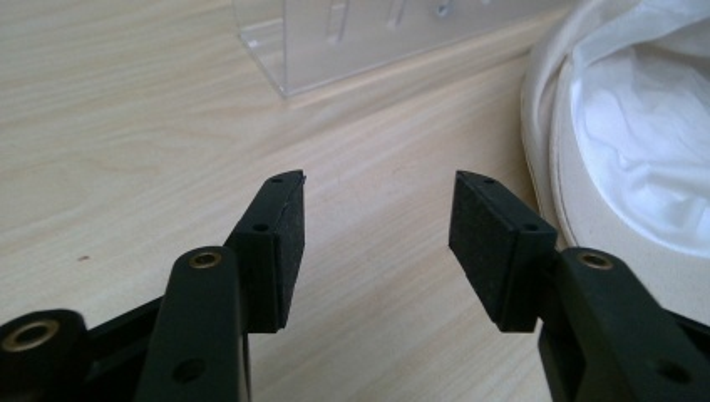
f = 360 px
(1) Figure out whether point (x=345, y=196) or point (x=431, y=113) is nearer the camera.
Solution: Point (x=345, y=196)
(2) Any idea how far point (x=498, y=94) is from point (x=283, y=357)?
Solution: Approx. 0.20 m
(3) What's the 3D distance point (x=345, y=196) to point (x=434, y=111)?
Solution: Approx. 0.08 m
